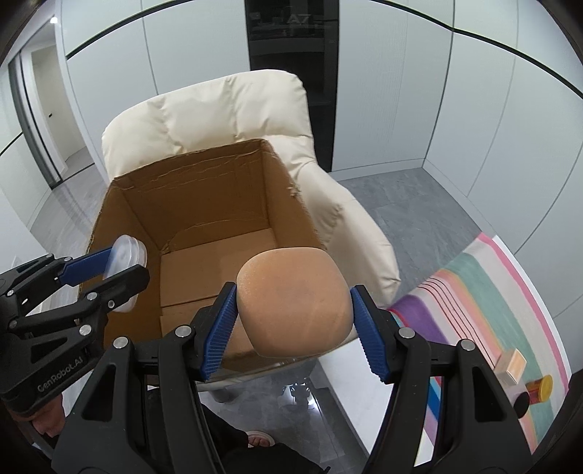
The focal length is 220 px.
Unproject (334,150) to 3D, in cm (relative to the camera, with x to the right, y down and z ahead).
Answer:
(21.4, -40.9, 109.5)

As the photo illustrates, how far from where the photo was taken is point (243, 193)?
1.332ft

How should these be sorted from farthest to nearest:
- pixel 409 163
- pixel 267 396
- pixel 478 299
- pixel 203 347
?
pixel 409 163, pixel 267 396, pixel 478 299, pixel 203 347

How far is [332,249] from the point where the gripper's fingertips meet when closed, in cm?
29.3

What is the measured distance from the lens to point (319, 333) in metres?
0.095

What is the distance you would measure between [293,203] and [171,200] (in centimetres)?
24.4

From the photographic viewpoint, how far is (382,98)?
3.016 ft

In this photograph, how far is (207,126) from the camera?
450 mm

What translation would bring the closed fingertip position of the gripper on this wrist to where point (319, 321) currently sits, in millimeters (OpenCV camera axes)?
(11, 6, -32)

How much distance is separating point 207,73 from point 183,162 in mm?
593

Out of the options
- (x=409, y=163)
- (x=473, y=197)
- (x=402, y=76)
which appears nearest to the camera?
(x=402, y=76)

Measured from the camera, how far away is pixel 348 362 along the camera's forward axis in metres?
0.273

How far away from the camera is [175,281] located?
1.304ft

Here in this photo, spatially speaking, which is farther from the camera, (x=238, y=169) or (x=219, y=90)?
(x=219, y=90)

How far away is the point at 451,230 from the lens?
98.9 centimetres

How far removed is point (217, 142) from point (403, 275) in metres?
0.847

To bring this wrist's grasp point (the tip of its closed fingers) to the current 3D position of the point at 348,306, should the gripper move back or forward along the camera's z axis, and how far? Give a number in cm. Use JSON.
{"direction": "back", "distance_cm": 2.7}

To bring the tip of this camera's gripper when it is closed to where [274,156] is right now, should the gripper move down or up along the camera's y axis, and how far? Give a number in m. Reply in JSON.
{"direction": "up", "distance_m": 0.136}

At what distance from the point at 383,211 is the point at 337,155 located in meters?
0.381

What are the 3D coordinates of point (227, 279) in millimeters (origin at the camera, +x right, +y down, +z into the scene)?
(-123, 94, 406)

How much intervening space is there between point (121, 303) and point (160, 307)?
317mm

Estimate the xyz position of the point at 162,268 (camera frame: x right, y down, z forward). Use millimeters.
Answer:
(-277, 82, 415)

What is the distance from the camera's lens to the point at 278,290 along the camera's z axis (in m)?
0.104

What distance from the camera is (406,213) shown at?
107.8cm

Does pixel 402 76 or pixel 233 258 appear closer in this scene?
pixel 233 258

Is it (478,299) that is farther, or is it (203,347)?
(478,299)

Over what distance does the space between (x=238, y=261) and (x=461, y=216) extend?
1.278 meters
